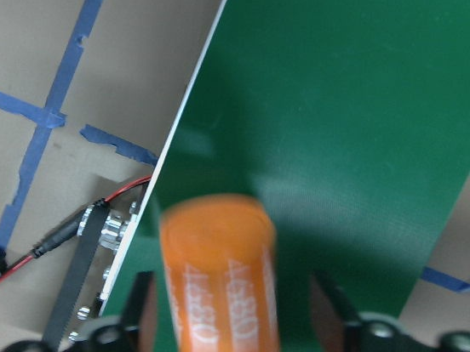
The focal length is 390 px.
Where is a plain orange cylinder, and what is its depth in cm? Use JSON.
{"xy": [217, 237], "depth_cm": 17.1}
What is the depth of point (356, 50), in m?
0.188
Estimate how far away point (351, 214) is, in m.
0.200
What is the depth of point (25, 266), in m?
0.265
